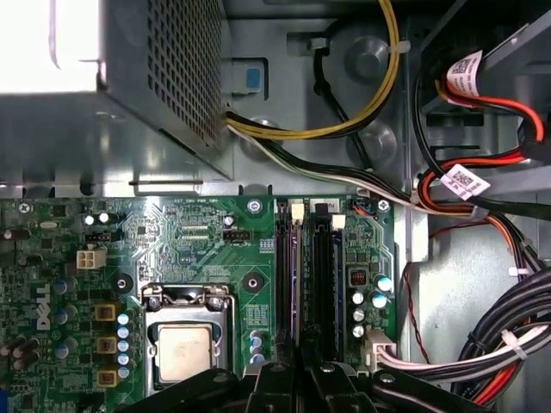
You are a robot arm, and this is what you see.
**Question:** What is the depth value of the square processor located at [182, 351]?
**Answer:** 18.7 cm

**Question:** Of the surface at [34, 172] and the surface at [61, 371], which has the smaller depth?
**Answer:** The surface at [34, 172]

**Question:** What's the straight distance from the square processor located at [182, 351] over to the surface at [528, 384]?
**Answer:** 21.0 cm

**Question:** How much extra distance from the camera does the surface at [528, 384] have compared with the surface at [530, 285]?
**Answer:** 7.0 cm

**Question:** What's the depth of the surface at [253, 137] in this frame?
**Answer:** 18.3 cm

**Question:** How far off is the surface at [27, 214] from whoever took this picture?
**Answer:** 19.5 cm

